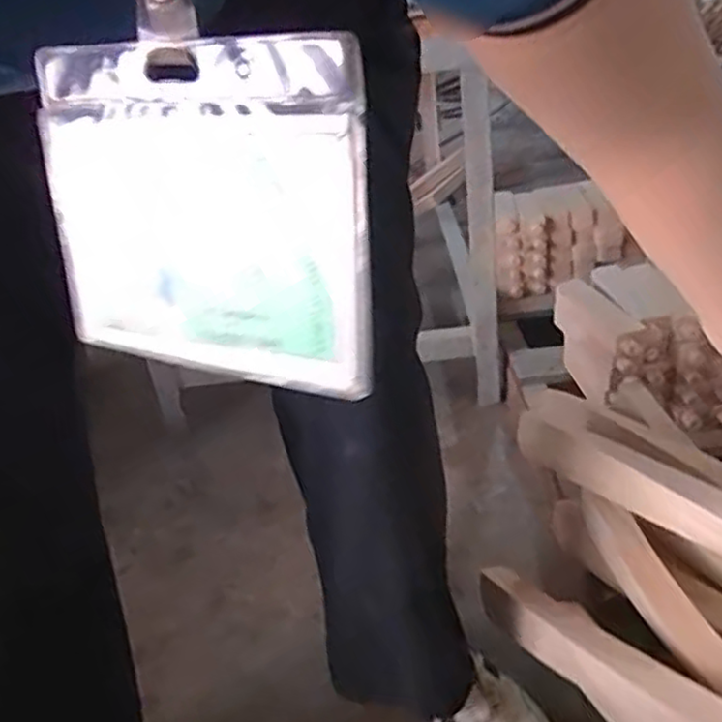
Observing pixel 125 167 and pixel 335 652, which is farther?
pixel 335 652

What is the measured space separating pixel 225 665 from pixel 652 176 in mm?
749

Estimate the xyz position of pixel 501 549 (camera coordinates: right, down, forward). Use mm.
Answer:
(195, 261, 965)

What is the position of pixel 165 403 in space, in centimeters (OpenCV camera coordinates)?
(-35.6, 7.7, 126.5)

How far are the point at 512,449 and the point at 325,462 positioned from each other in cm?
64.8

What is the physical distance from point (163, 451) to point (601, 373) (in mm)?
741

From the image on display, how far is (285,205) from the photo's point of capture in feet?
0.548

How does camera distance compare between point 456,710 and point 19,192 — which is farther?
point 456,710

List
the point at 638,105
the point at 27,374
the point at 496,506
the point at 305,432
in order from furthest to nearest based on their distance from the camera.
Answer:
the point at 496,506
the point at 305,432
the point at 27,374
the point at 638,105

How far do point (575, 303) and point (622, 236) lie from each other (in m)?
0.416

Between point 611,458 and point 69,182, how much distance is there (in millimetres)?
574

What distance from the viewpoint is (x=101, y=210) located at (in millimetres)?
196

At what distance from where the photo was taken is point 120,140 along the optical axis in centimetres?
18.4

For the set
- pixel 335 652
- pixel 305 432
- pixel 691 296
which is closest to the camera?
pixel 691 296

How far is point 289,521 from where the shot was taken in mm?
1030

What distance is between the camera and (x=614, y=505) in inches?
26.09

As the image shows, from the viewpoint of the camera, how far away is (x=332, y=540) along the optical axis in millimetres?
599

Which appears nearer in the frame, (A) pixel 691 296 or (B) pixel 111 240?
(B) pixel 111 240

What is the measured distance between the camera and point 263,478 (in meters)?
1.109

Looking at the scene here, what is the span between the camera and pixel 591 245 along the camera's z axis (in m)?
1.345

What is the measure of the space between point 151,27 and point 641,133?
0.807 ft

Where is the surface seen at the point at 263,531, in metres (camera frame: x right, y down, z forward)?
(-0.144, 0.252, 1.026)

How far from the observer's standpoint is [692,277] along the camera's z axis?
15.32 inches
